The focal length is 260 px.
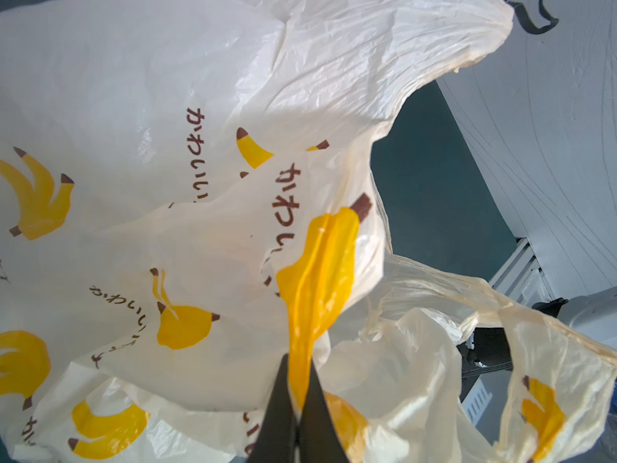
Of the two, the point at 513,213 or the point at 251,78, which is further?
the point at 513,213

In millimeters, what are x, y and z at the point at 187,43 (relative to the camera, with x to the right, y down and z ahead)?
(-71, -103, 146)

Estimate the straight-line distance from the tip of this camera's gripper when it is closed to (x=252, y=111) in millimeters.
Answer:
135

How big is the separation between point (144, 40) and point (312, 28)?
0.326 ft

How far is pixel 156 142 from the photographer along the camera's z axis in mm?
159

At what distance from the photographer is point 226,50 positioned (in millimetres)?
146

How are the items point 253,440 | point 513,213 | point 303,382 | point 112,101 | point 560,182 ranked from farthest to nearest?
point 513,213, point 560,182, point 112,101, point 253,440, point 303,382

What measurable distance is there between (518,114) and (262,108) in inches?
24.08

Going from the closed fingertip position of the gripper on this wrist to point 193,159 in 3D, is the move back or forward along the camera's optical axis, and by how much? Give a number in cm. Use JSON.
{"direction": "forward", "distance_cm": 6.9}

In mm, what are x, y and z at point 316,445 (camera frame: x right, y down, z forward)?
(2, 47, 62)

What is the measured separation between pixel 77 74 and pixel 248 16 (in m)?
0.104

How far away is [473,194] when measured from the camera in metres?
0.560

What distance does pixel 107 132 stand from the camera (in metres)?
0.150

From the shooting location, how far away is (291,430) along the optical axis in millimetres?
67

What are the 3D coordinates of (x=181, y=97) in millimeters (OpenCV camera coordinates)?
(-79, -77, 155)

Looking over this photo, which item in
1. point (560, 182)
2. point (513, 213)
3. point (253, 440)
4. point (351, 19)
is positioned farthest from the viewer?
point (513, 213)

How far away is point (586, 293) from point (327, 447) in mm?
788

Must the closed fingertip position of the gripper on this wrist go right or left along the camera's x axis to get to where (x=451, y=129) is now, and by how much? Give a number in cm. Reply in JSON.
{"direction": "right", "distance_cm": 31.3}

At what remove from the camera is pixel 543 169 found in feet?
1.797

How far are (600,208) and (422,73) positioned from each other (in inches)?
24.69

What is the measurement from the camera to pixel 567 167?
20.48 inches

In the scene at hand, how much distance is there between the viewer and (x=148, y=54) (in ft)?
0.484

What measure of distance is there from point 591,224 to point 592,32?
0.316m

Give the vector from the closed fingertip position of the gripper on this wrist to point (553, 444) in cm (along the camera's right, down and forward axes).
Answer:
(12.0, 4.5, 3.5)

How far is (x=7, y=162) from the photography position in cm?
13.7

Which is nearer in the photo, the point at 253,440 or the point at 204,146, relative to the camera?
the point at 253,440

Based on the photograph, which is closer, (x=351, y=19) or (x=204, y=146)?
(x=351, y=19)
